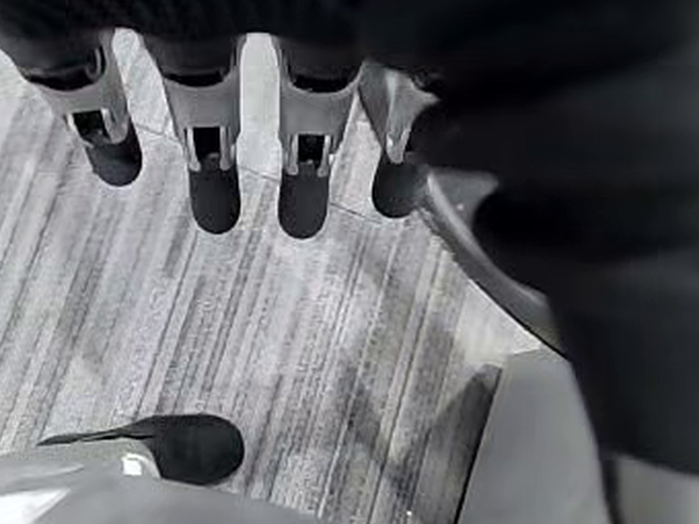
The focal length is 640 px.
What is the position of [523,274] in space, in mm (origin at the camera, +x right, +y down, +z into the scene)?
(20, 2, 77)

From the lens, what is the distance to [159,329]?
563mm

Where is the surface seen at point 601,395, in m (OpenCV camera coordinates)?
(0.031, 0.017, 0.083)

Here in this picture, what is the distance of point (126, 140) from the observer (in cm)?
15.5

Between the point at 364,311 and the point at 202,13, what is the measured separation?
1.821ft

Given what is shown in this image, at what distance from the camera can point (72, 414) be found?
522 mm

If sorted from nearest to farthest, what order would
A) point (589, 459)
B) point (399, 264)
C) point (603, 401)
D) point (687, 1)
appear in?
point (687, 1) → point (603, 401) → point (589, 459) → point (399, 264)

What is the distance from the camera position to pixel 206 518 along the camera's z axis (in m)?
0.19

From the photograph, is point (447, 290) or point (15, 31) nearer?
point (15, 31)

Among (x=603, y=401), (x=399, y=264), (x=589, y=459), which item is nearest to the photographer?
(x=603, y=401)

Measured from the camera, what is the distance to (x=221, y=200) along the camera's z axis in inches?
7.17

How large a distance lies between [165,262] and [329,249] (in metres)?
0.16

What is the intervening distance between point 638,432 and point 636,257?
0.099ft

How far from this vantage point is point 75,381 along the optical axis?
0.53m

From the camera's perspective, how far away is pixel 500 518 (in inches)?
21.02

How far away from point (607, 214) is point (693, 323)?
1.3 centimetres

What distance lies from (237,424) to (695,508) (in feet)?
1.71

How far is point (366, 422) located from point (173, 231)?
0.26 metres

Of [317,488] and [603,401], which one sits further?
[317,488]

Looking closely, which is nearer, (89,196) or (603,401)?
(603,401)

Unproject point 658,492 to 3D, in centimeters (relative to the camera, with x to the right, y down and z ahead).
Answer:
(4.0, 3.1, 8.7)

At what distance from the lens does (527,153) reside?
6.5 centimetres

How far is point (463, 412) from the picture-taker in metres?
0.64
